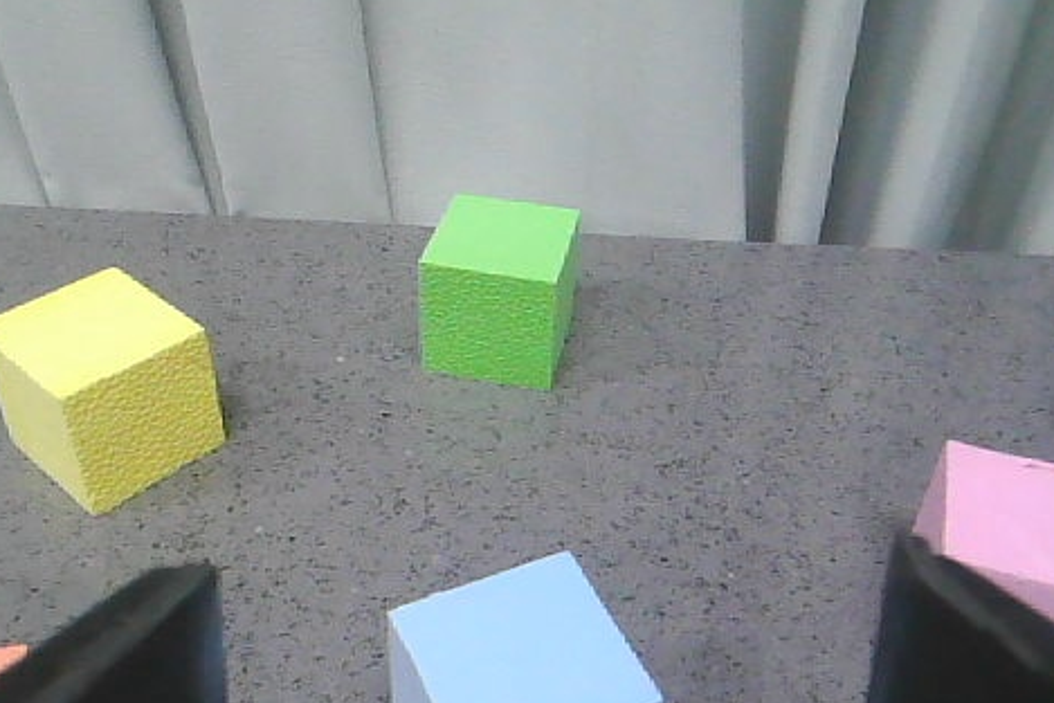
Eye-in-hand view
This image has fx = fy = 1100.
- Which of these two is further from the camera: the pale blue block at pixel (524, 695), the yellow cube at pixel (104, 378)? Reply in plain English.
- My answer is the yellow cube.
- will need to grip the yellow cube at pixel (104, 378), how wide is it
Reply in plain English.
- About 8.8cm, judging by the image.
